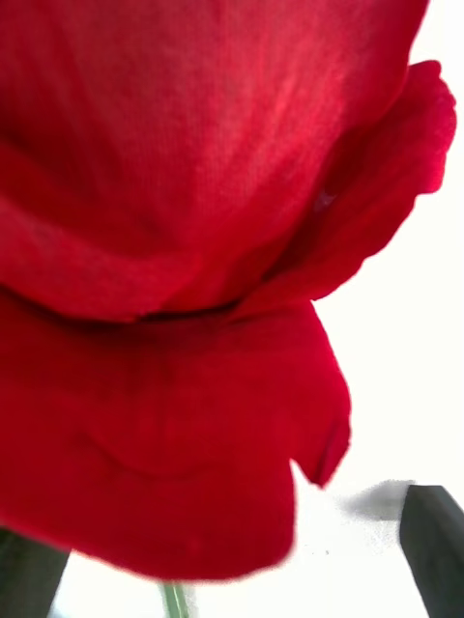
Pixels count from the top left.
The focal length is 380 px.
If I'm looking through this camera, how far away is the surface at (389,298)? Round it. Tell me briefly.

Relative to the camera, the surface at (389,298) sits at a depth of 4 inches.

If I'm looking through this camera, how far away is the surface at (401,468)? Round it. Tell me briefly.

Relative to the camera, the surface at (401,468) sits at a depth of 4 inches.

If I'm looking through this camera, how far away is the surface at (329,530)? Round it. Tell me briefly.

Relative to the camera, the surface at (329,530) sits at a depth of 4 inches.

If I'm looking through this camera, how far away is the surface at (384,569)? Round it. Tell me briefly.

Relative to the camera, the surface at (384,569) sits at a depth of 4 inches.

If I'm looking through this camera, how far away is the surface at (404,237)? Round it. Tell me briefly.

Relative to the camera, the surface at (404,237) sits at a depth of 3 inches.

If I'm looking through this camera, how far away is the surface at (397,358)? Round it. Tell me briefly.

Relative to the camera, the surface at (397,358) sits at a depth of 4 inches.

